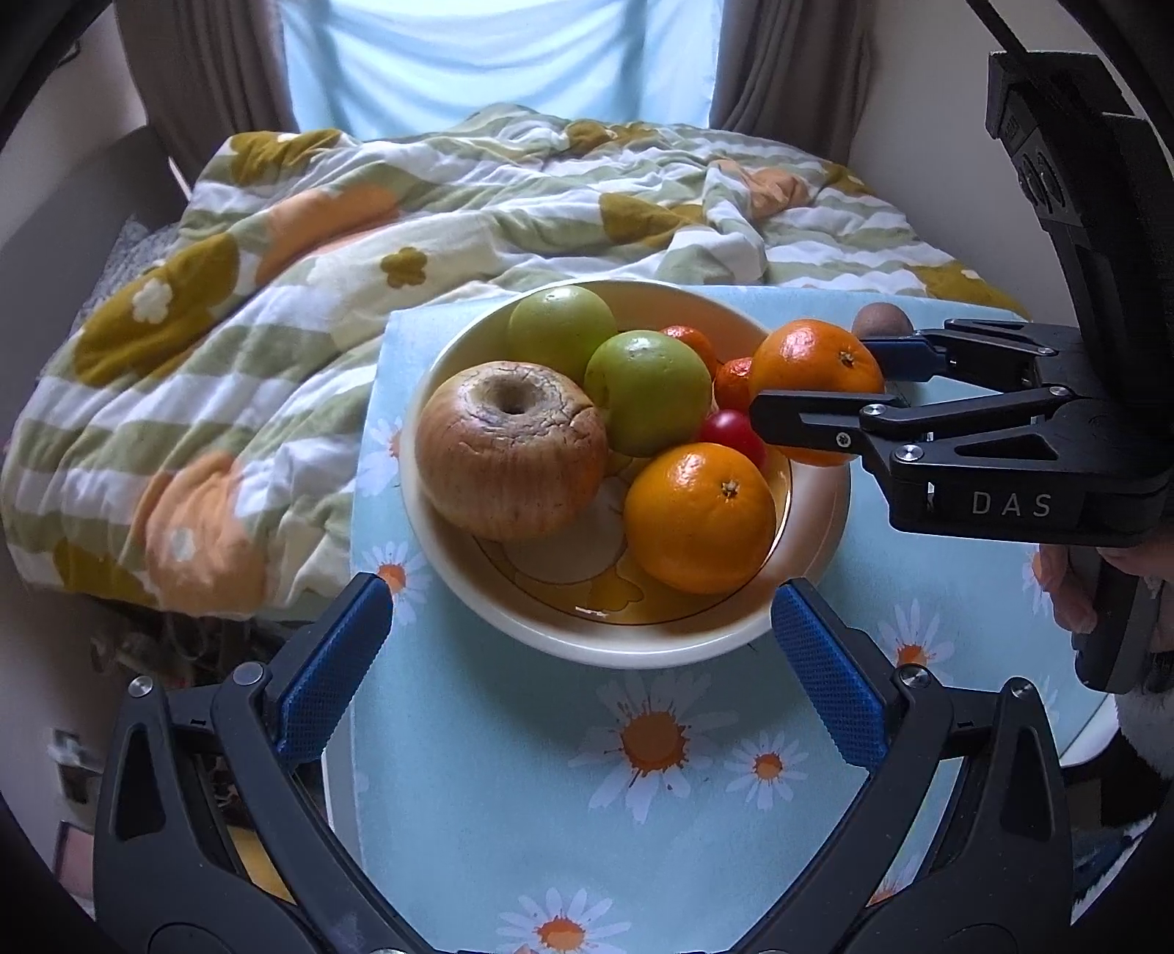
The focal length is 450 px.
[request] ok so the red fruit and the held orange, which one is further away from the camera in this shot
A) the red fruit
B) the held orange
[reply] A
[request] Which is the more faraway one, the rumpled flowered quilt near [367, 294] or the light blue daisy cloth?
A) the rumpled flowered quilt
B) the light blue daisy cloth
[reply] A
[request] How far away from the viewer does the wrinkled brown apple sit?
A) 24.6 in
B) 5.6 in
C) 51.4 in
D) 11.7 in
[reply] B
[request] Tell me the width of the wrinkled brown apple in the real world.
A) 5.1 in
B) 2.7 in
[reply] B
